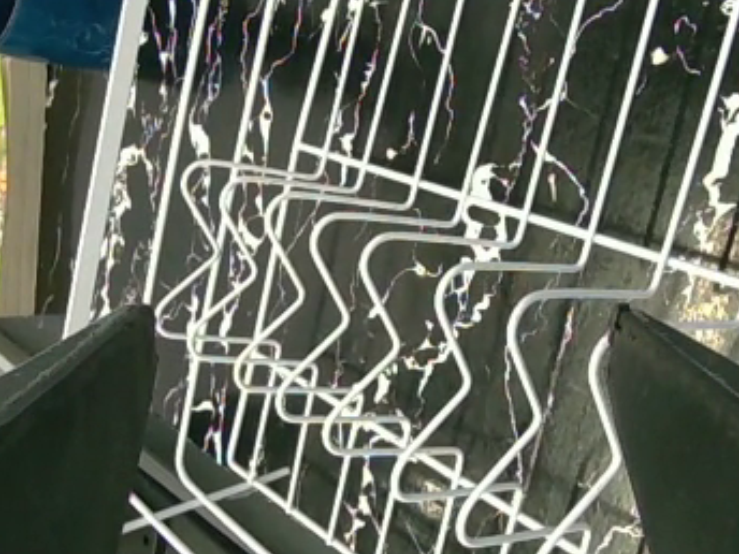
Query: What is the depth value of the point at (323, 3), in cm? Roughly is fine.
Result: about 43 centimetres
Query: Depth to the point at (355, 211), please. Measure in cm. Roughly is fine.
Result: about 41 centimetres
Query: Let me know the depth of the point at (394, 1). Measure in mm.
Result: about 397 millimetres
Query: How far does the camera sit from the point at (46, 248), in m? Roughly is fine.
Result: about 0.64 metres
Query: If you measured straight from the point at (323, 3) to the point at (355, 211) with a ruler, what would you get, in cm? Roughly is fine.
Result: about 11 centimetres
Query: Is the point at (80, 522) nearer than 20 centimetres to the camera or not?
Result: yep
